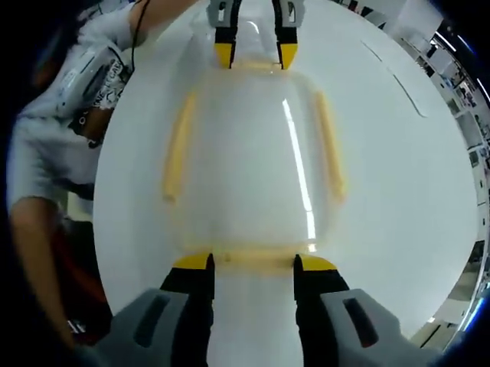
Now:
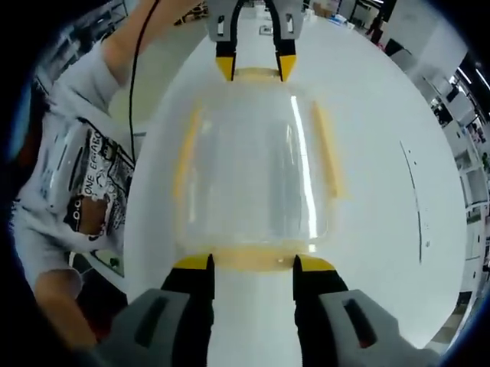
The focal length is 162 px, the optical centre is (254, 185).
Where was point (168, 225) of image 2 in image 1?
[175, 62]
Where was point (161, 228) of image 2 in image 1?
[169, 66]
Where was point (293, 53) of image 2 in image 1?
moved
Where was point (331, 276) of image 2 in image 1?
on the gripper
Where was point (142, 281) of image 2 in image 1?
[136, 107]
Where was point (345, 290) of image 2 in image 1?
on the gripper
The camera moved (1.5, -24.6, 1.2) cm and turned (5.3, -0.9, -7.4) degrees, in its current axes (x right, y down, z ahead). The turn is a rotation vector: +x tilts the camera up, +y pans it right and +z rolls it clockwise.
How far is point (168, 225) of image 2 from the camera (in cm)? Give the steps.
In image 1: (175, 62)
Lens distortion: too large to triangulate
Depth by eye ≈ 18.5 cm
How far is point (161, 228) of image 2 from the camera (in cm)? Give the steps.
In image 1: (169, 66)
Lens distortion: too large to triangulate
Depth by eye ≈ 18.3 cm
